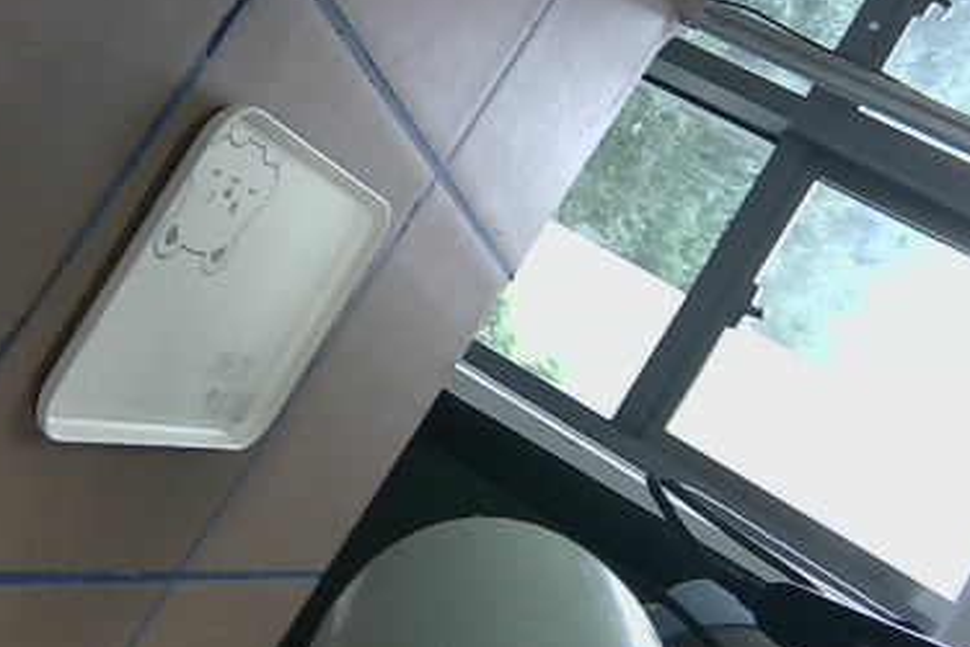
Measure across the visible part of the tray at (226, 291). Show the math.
Real span ≈ 24.0 cm
Edges: (130, 445), (314, 151)
Span in the image = √((314 - 130)² + (445 - 151)²) = 347 px
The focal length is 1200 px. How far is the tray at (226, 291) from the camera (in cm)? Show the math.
Distance = focal length × real span / span in the image = 1200 × 24.0 / 347 = 83.0 cm
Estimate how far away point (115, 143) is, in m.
0.661
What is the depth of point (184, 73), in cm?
68.3
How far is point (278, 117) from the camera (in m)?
0.813
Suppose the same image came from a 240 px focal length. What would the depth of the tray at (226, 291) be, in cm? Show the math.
Distance = focal length × real span / span in the image = 240 × 24.0 / 347 = 16.6 cm
